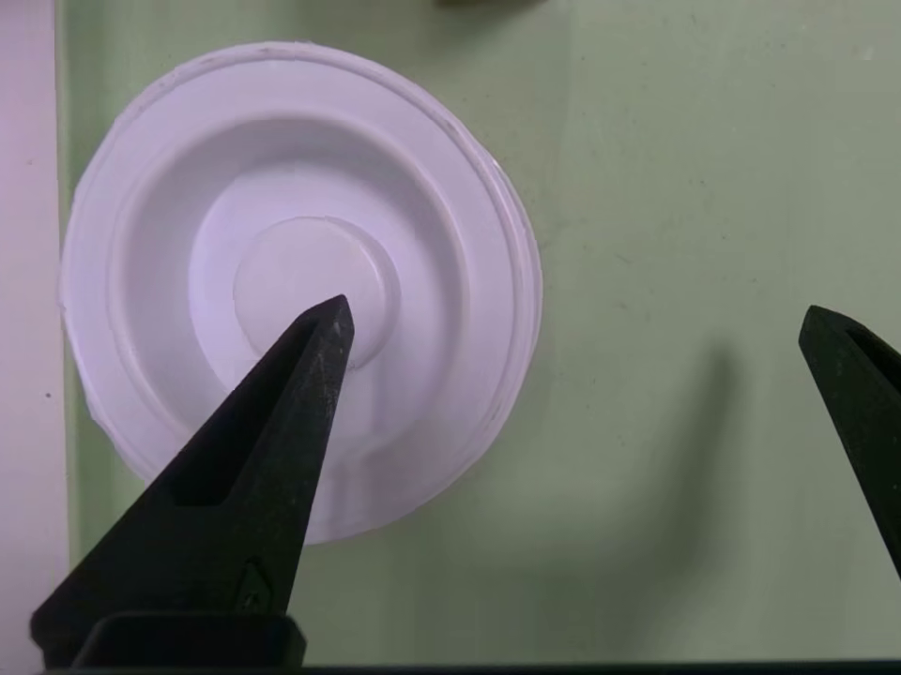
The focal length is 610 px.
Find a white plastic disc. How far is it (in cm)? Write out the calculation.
Position in the image: (291, 186)
Endpoints: (74, 199), (525, 373)
Apparent size = sqrt((525 - 74)**2 + (373 - 199)**2) = 483 px
True size ~ 10.5 cm
Depth = focal length * true size / apparent size = 610 * 10.5 / 483 = 13.3 cm
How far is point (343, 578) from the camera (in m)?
0.174
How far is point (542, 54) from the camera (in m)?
0.153
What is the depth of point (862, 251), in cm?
15.2
